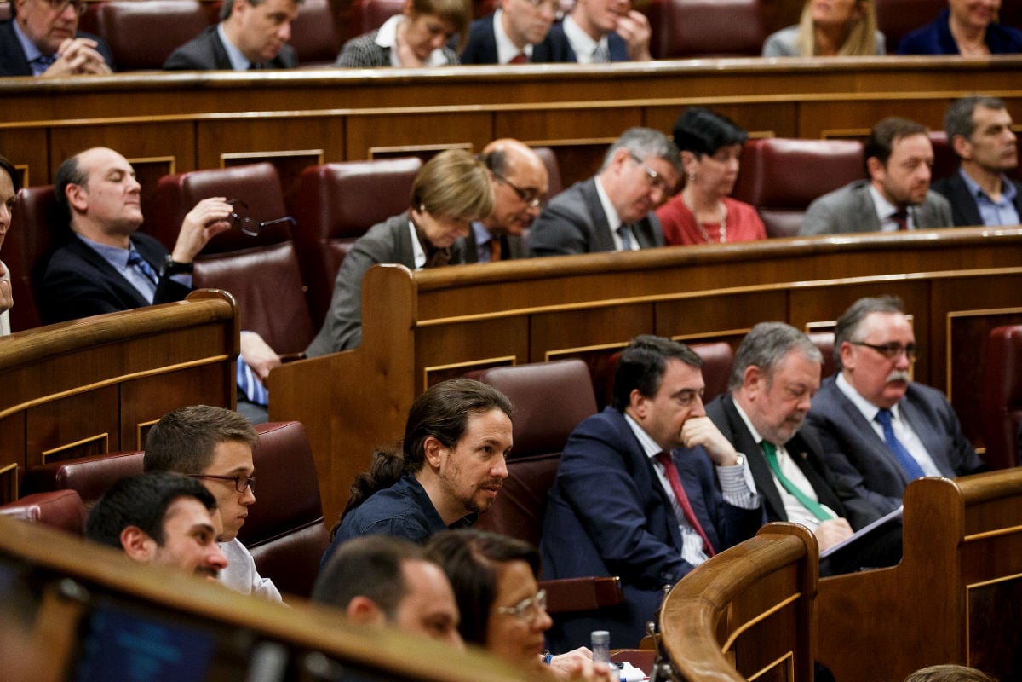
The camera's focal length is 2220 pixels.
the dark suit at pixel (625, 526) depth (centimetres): 478.5
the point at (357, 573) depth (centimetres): 316.6
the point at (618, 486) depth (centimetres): 483.4
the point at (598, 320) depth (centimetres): 533.6
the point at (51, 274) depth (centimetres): 500.7
